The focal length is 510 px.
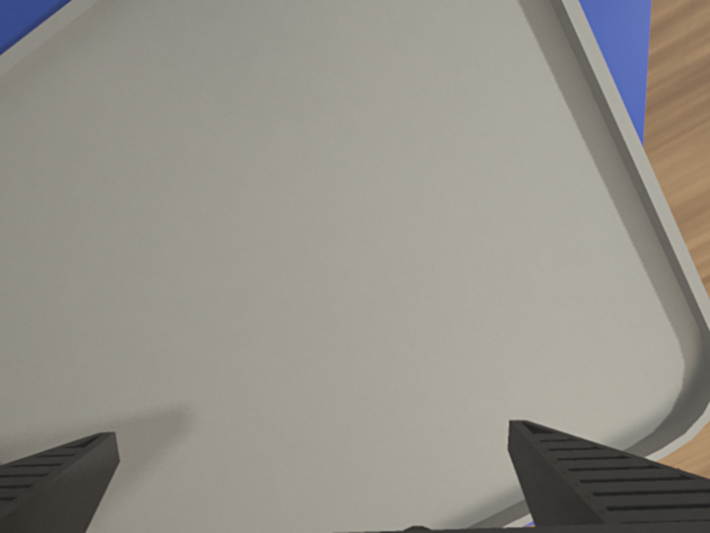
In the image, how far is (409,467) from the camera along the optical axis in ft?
0.683

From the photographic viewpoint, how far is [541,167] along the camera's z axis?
6.75 inches

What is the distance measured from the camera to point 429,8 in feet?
0.512

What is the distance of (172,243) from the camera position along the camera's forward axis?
17.7 cm

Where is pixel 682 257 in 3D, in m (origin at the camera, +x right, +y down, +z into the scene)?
(0.112, -0.003, 0.174)

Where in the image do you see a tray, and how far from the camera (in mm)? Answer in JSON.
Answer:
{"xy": [332, 259], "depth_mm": 180}

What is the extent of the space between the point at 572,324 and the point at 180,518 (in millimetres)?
177

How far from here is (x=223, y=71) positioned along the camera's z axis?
0.526ft

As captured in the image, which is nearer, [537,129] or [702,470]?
[537,129]

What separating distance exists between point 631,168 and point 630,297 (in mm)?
49

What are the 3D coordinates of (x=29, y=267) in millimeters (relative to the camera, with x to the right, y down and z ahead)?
(-115, 1, 179)

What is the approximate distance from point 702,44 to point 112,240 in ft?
0.677

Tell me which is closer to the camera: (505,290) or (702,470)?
(505,290)

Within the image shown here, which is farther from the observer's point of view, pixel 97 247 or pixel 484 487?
pixel 484 487

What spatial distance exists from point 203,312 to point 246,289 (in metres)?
0.018

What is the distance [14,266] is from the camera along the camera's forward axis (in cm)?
17.9

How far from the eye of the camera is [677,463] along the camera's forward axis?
21.5 centimetres

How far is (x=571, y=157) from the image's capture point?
0.171 metres
